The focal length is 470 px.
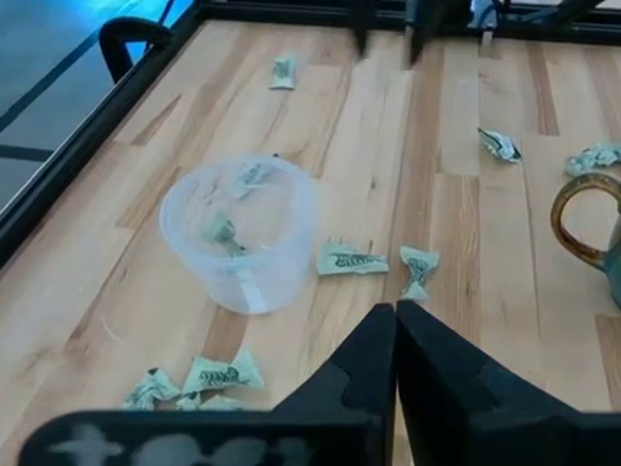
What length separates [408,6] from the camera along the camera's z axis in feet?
2.110

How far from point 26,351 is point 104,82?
2.195 meters

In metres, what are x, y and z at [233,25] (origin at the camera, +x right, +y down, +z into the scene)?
(-0.111, -0.305, 0.702)

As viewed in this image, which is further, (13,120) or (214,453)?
(13,120)

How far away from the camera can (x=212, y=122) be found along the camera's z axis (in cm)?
53.8

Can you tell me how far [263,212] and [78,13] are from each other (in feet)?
9.870

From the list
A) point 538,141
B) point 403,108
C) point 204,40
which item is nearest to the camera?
point 538,141

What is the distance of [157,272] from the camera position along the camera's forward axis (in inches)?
15.72

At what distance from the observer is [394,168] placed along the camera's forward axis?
462mm

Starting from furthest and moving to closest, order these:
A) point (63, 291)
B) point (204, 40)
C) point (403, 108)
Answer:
point (204, 40) > point (403, 108) > point (63, 291)

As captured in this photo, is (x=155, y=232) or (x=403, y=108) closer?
(x=155, y=232)

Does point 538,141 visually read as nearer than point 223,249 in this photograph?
No

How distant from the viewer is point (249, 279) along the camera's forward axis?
31.8 cm

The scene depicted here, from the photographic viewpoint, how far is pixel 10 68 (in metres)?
2.429

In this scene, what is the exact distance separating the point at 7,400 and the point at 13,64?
2.631m

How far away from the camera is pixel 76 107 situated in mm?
2144

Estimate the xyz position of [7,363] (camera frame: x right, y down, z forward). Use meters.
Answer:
(-0.218, 0.094, 0.355)

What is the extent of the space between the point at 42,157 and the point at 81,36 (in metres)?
1.046

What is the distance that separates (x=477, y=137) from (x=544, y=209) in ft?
0.380

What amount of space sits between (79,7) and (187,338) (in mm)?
3130

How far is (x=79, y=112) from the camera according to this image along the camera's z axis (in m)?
2.113

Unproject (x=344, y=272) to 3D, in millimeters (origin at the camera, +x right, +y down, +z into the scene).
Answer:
(28, 32, 380)

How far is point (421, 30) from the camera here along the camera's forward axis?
30.0cm
